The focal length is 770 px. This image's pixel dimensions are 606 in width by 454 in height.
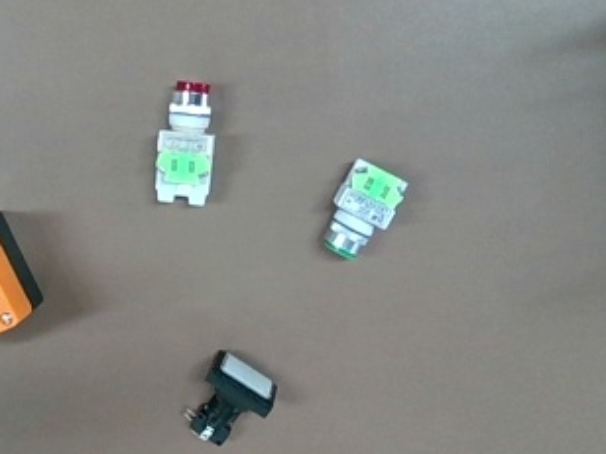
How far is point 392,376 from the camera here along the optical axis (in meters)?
0.563

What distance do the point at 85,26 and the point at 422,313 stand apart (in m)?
0.311

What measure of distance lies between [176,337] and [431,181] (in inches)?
8.32

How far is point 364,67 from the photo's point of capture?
530 millimetres

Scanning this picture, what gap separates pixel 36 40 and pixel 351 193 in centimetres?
24.2

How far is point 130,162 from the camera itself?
0.529m

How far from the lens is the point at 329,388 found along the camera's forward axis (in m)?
0.562

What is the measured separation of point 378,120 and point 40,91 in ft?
0.778

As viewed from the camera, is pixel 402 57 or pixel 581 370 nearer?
pixel 402 57

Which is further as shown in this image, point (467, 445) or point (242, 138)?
point (467, 445)

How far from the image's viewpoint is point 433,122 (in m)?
0.538

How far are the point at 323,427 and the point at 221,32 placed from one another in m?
0.292

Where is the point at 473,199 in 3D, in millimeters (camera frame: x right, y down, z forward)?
(115, -19, 548)

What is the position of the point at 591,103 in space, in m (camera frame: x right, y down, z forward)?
(0.190, -0.083, 0.543)

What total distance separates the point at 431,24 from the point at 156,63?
188 millimetres

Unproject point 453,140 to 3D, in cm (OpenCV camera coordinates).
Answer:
(10.0, -5.9, 54.1)

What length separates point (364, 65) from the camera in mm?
530

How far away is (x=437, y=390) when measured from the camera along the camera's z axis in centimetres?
56.6

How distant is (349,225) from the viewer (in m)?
0.521

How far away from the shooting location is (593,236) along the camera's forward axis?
0.557m
